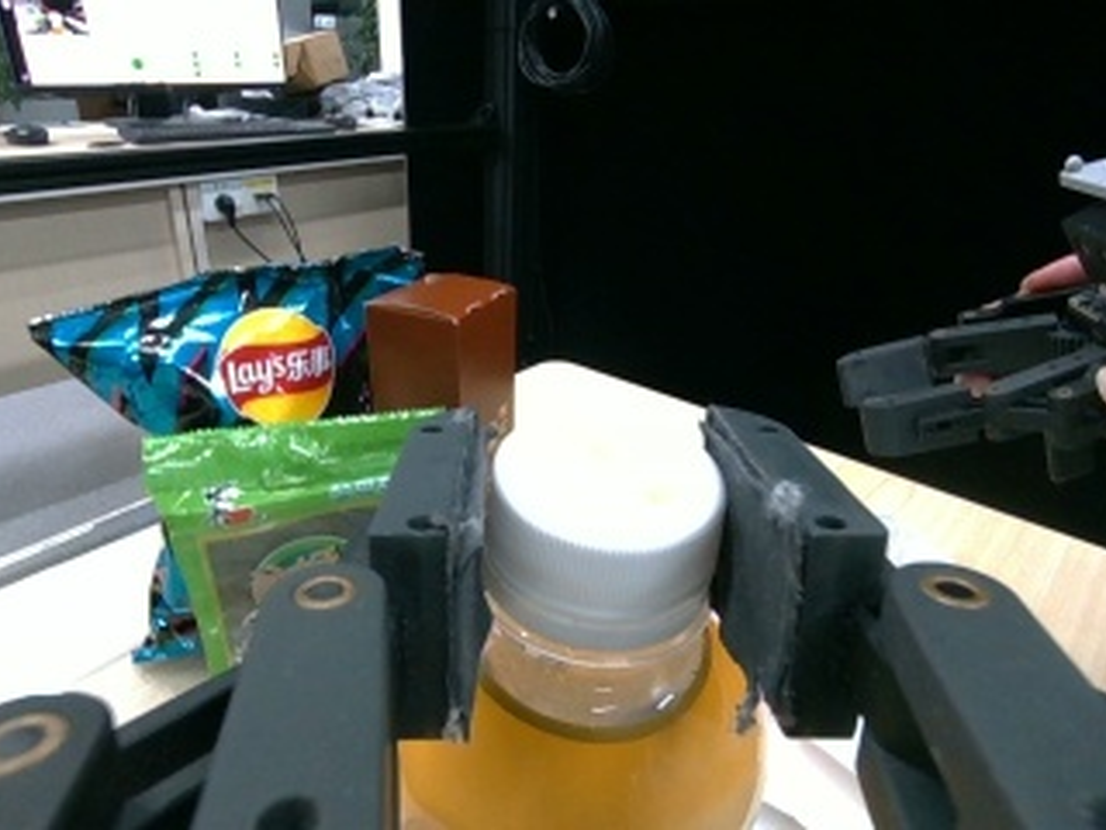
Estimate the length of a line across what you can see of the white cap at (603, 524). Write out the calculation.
True size ≈ 2.5 cm
Opposite edges: (589, 648), (614, 435)
Size in the image = √((614 − 589)² + (648 − 435)²) = 214 px
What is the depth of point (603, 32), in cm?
123.8
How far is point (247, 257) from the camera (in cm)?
160.7
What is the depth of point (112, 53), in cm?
157.6
